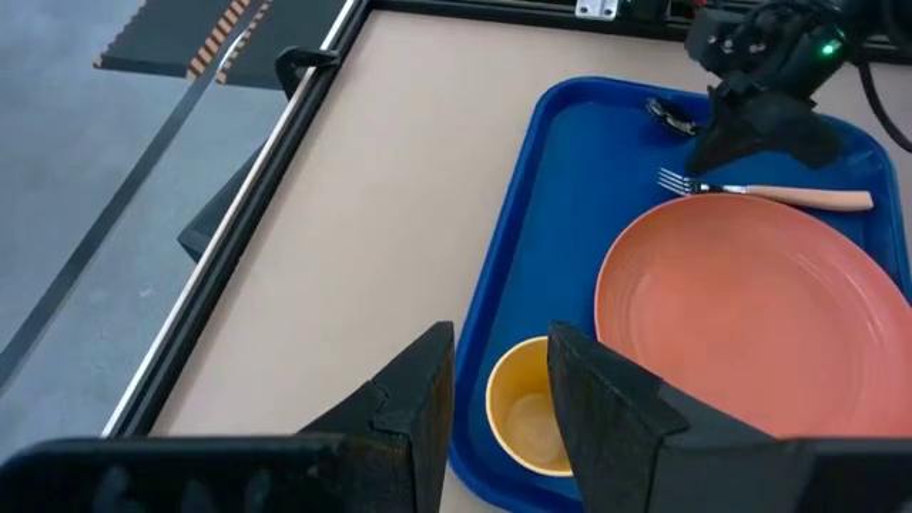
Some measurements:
**Question:** If the fork at (771, 191) slid into the cup at (535, 413), which way would the cup at (535, 413) get knocked from the camera's view, right or left?
**Answer:** left

**Question:** If this photo were flipped horizontally, left to right, would the cup at (535, 413) be on the right or left side of the fork at (771, 191)?
**Answer:** right

